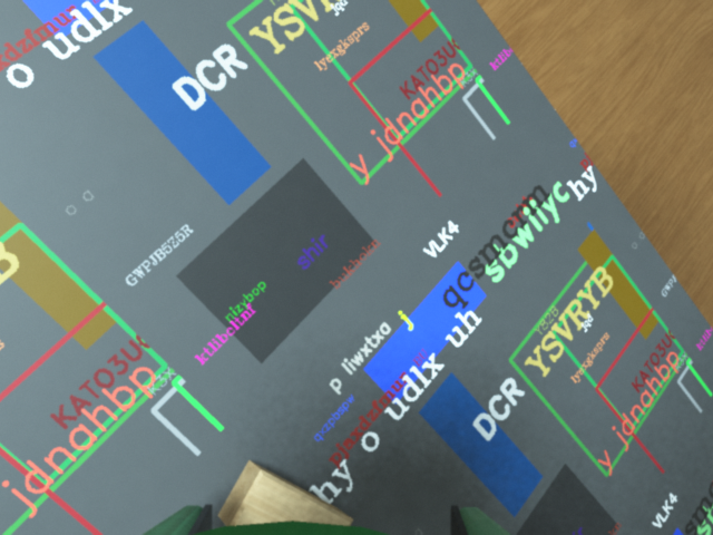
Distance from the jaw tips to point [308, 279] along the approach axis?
Approximately 5.7 cm
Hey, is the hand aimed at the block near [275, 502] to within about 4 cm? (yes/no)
Yes
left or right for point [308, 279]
Left
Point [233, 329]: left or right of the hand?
Left
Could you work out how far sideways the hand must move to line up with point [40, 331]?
Left 8.1 cm
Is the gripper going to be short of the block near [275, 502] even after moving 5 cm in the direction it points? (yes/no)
No
